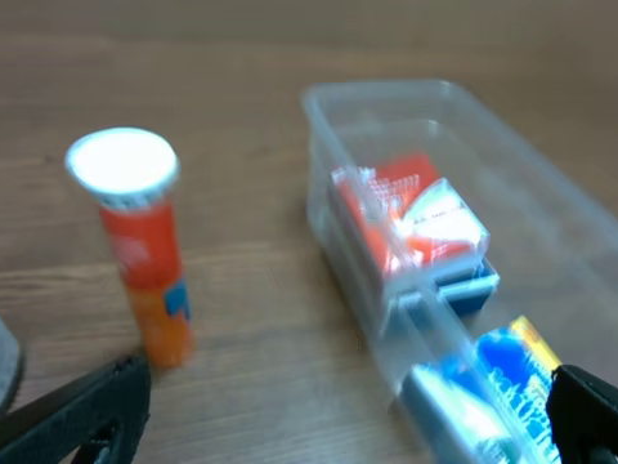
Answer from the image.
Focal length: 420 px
Q1. What's the as-the-crow-flies distance from pixel (x=290, y=56) to pixel (x=406, y=38)? (Unit: inches)
A1. 7.7 in

Q2. Depth reading at pixel (x=406, y=38)? (Unit: inches)
A2. 24.3 in

Q3. Need the closer of pixel (x=558, y=25) and pixel (x=290, y=56) to the camera.
A3. Pixel (x=290, y=56)

Q4. Find the distance between pixel (x=545, y=299) and the camera. (Unit: inches)
A4. 11.8 in

Q5. What's the camera's distance to pixel (x=586, y=66)? (Unit: inches)
A5. 26.1 in

